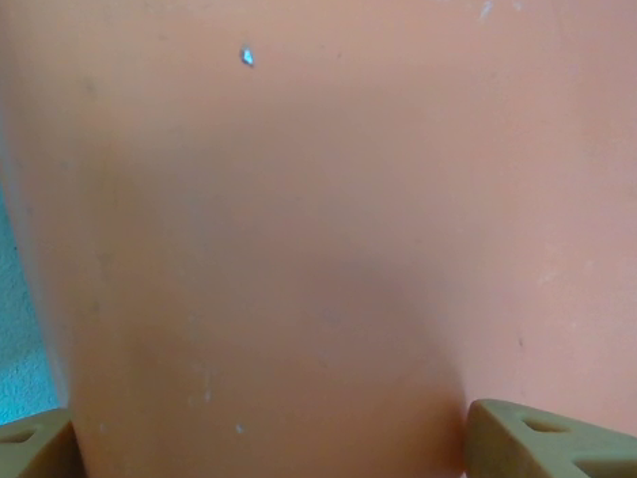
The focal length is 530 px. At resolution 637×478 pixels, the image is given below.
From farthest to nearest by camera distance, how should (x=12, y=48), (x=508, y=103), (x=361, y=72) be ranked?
(x=508, y=103)
(x=361, y=72)
(x=12, y=48)

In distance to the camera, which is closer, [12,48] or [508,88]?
[12,48]

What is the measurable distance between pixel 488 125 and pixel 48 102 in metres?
0.086

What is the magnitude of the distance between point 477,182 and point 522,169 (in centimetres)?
1.7

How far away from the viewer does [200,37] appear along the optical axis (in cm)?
8.2

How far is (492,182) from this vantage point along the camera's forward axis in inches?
4.50

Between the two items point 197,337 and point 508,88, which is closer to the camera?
point 197,337

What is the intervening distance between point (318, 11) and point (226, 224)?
0.042m

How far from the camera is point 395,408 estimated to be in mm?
95

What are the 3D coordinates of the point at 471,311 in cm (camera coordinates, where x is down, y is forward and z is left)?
(1.4, 10.6, -3.0)

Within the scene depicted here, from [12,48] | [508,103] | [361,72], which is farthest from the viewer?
[508,103]

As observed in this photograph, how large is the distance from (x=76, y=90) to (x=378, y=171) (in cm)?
5.2

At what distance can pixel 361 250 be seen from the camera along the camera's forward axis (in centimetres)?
9.3

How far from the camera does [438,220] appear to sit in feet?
0.338

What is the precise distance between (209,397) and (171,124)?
0.138 ft

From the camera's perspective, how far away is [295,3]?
3.60 inches

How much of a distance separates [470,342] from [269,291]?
44mm

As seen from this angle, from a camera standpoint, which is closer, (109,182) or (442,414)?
(109,182)

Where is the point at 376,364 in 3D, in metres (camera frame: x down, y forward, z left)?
(0.022, 0.094, -0.010)

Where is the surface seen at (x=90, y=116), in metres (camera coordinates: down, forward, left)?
(-0.018, 0.073, 0.033)

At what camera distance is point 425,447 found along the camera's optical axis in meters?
0.099

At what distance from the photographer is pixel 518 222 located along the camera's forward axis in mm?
119

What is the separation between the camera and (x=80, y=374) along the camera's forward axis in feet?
0.257
